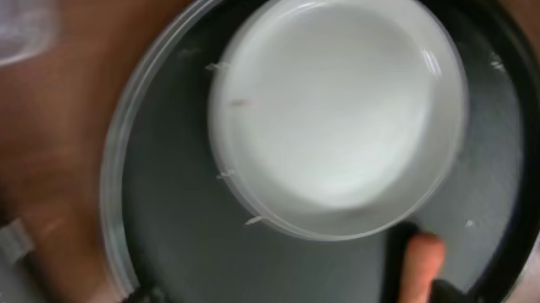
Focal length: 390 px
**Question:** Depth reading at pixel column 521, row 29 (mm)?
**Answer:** 314 mm

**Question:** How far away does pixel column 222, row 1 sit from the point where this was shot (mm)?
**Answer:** 261 mm

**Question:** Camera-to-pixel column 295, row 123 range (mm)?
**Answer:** 293 mm

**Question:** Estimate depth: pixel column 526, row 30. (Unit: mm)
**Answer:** 316 mm

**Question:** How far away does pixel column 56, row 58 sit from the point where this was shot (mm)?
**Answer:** 268 mm

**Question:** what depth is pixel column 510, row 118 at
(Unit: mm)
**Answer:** 324 mm

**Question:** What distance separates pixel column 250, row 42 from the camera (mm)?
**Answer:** 276 mm

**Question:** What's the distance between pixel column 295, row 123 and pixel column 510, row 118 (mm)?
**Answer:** 191 mm

